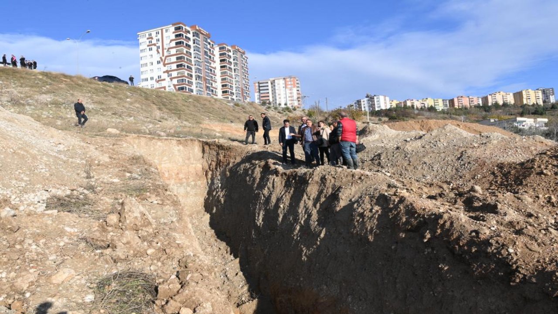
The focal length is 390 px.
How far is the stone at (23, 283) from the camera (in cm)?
578.5
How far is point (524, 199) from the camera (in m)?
6.531
